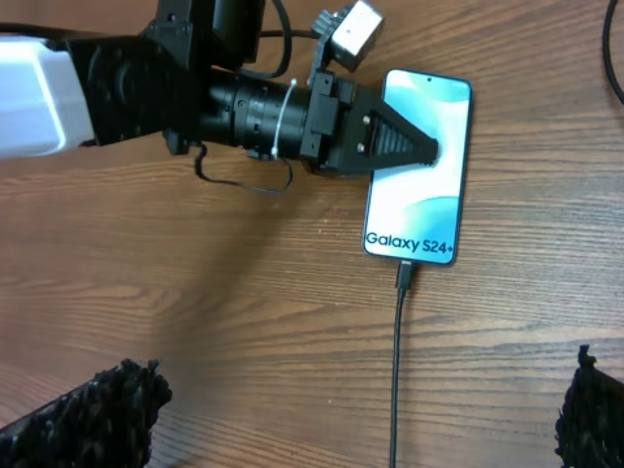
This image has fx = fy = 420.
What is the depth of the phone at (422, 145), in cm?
36.1
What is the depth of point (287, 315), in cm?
40.1
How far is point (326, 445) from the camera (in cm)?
35.5
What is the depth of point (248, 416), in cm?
39.5
